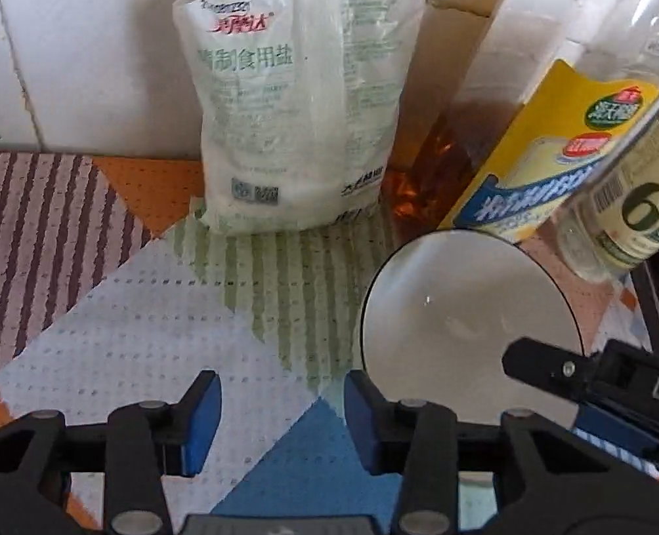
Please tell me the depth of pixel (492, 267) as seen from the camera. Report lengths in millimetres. 235 mm
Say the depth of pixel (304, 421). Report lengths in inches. 9.1 in
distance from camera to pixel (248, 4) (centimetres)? 16.8 cm
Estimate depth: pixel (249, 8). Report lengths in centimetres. 16.9 cm
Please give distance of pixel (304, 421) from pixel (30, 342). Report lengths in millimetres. 145 mm
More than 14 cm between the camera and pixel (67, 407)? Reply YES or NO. YES
